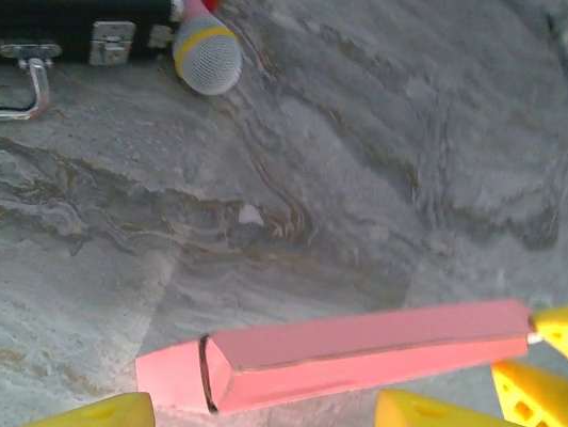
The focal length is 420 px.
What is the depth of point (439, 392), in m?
0.372
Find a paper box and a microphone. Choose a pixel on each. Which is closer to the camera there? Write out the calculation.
Paper box: pixel (358, 353), depth ≈ 16.7 cm
Microphone: pixel (207, 60), depth ≈ 30.7 cm
Compare the depths: 16.7 < 30.7
Closer: paper box
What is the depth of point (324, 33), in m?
0.434
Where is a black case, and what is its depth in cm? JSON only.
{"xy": [18, 16], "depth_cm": 23.7}
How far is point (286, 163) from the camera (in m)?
0.365
